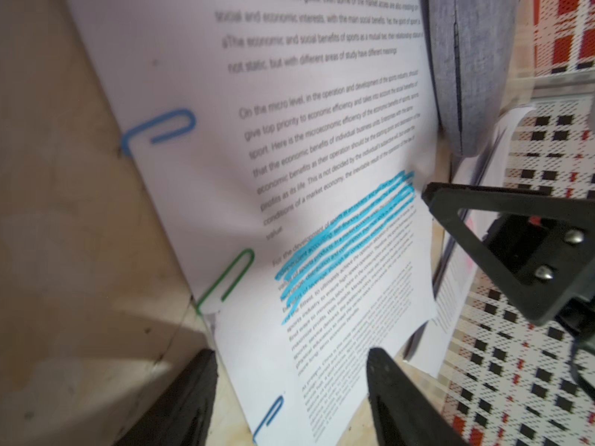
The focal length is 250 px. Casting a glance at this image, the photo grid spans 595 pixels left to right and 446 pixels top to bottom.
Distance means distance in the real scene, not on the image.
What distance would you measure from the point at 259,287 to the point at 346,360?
108 mm

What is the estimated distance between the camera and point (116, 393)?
0.076 metres

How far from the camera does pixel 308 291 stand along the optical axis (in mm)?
133

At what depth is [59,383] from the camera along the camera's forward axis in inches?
2.57

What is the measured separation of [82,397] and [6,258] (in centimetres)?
4.3

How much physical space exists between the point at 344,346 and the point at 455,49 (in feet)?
0.618

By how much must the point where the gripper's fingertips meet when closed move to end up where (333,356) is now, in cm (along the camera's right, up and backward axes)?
(2.6, -3.2, -6.9)

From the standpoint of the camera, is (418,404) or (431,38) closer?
(418,404)

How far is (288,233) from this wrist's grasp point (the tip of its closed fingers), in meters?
0.049

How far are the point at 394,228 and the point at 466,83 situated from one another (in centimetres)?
9.9

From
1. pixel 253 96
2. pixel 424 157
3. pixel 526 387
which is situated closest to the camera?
pixel 253 96

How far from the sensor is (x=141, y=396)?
0.268 feet

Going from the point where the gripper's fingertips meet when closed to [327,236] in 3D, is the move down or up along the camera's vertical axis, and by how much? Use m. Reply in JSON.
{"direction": "up", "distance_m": 0.043}

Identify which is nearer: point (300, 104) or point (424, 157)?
point (300, 104)

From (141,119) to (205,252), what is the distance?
43 mm

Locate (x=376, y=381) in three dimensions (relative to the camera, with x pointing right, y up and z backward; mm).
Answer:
(27, -51, -88)

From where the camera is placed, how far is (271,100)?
0.091 metres

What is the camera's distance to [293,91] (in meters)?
0.097

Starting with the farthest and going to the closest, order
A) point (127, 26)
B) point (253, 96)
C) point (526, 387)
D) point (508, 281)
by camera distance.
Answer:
point (526, 387)
point (508, 281)
point (253, 96)
point (127, 26)

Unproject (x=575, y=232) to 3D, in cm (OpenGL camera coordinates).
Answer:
(13.6, -0.4, -12.7)

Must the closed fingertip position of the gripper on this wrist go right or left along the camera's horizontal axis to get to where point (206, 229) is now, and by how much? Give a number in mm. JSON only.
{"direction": "left", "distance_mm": 29}

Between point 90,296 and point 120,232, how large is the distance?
18mm

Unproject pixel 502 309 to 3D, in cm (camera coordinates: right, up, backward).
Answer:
(45.0, -17.9, -56.6)

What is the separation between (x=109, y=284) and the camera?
6.9 centimetres

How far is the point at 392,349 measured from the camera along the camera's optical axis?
0.784 ft

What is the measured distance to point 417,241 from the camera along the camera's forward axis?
0.227 m

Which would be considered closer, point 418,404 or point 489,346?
point 418,404
